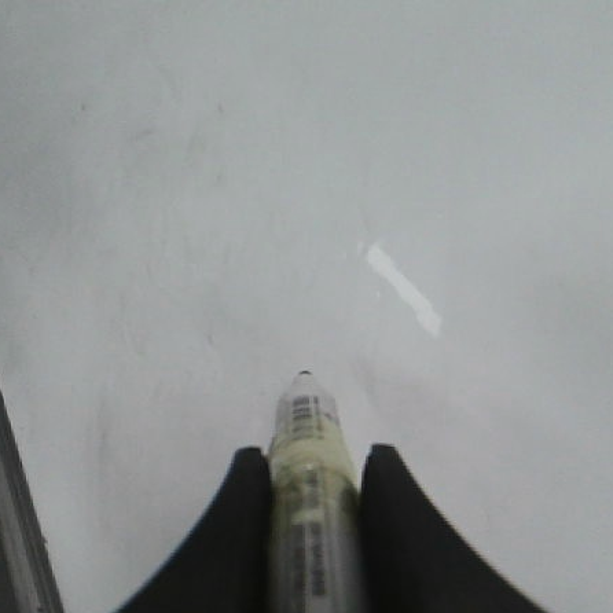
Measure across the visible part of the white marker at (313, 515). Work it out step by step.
Actual size ≈ 1.1 cm
Opposite edges: (272, 515), (355, 515)
Size in the image = 355 - 272 = 83 px
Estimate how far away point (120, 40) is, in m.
0.335
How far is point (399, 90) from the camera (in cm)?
25.1
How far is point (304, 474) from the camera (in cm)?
9.4
